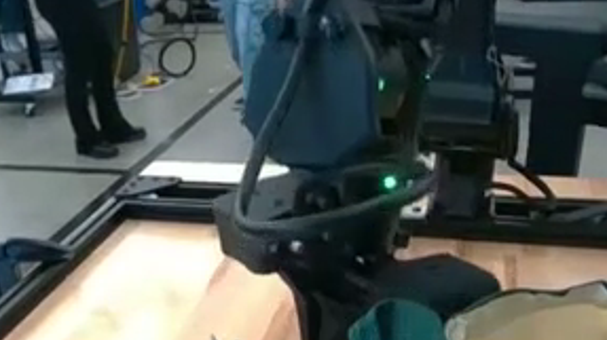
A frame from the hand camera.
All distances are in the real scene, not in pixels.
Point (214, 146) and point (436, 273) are 326.3 cm apart.
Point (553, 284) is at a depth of 60.2 cm.
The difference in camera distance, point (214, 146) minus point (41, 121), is -54.5 cm.
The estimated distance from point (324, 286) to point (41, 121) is 409.4 cm.
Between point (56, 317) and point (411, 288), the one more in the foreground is point (411, 288).
